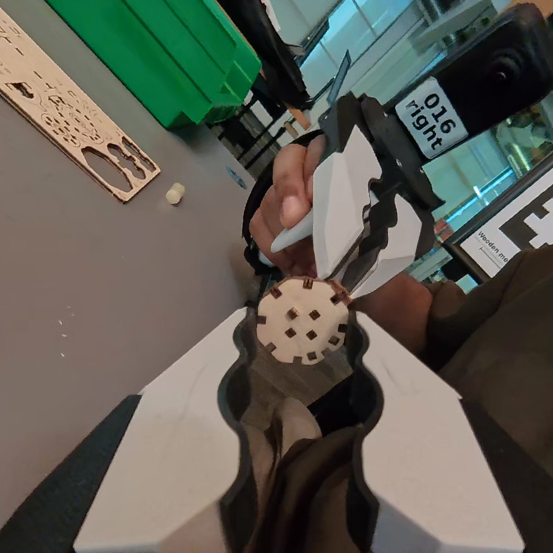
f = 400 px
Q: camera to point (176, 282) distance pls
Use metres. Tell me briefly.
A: Point (176, 282) sits 0.250 metres from the camera.
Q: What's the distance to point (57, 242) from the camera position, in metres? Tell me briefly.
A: From the viewpoint of this photo, point (57, 242) is 0.196 metres away.
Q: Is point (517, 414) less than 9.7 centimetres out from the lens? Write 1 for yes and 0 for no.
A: 0
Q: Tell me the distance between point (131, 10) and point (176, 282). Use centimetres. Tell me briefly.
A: The distance from point (131, 10) to point (176, 282) is 27.4 centimetres.
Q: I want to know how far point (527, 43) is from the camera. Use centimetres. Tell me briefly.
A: Relative to the camera, point (527, 43) sits at a depth of 21.0 centimetres.
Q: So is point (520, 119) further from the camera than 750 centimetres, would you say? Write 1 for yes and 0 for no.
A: 0
